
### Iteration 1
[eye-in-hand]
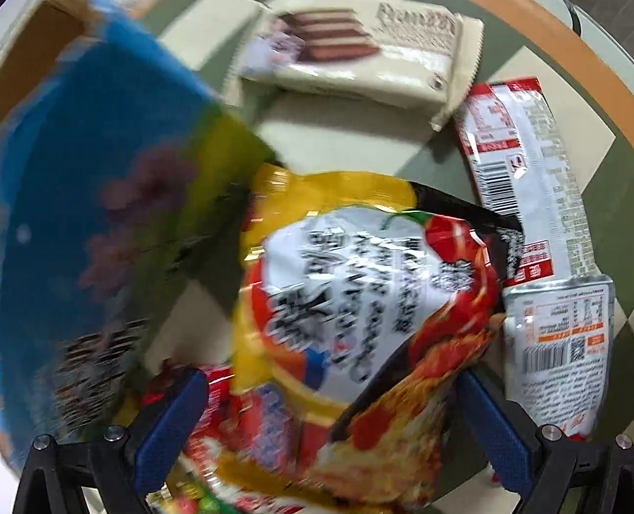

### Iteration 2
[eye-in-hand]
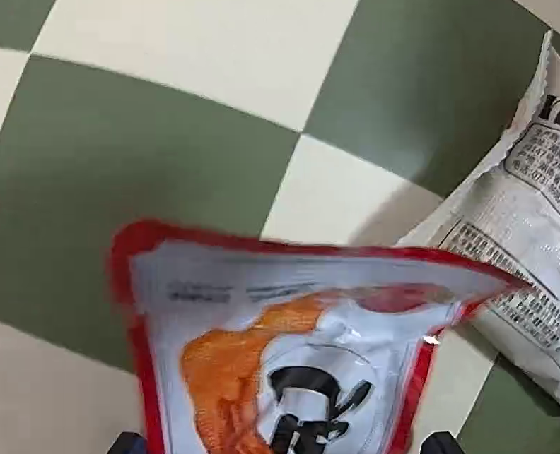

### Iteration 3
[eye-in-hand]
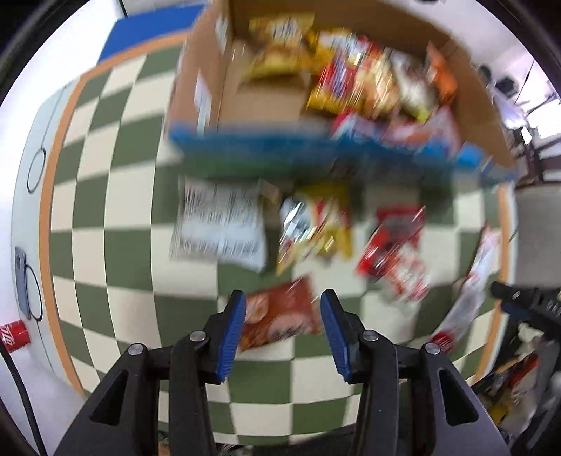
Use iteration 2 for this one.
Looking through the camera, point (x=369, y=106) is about nine centimetres away.
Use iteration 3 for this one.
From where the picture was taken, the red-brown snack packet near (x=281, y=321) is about twenty-two centimetres away.
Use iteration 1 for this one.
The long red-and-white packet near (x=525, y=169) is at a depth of nine centimetres.
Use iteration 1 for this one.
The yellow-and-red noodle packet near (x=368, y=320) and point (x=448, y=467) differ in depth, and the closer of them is the yellow-and-red noodle packet near (x=368, y=320).
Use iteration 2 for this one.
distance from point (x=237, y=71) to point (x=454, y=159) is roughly five centimetres
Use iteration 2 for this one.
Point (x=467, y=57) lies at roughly nine centimetres from the camera.
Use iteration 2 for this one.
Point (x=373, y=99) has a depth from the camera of nine centimetres.
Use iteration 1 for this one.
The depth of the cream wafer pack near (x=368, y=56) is nine centimetres.
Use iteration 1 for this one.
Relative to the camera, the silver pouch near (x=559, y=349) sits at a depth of nine centimetres.
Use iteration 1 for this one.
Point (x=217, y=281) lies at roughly thirteen centimetres from the camera.
